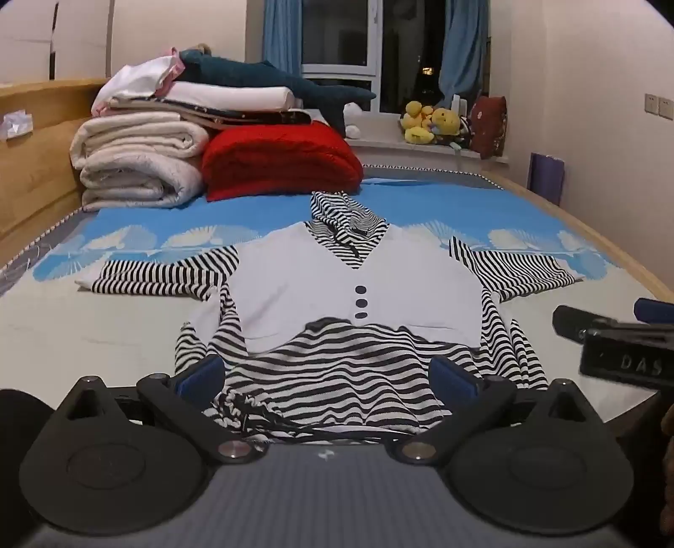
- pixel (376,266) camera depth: 26 inches
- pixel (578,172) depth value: 47 inches
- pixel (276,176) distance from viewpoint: 42 inches
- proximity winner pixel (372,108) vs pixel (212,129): pixel (212,129)
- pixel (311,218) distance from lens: 36 inches
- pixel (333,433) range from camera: 12 inches
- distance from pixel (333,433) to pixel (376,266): 16 inches
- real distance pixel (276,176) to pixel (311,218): 11 inches
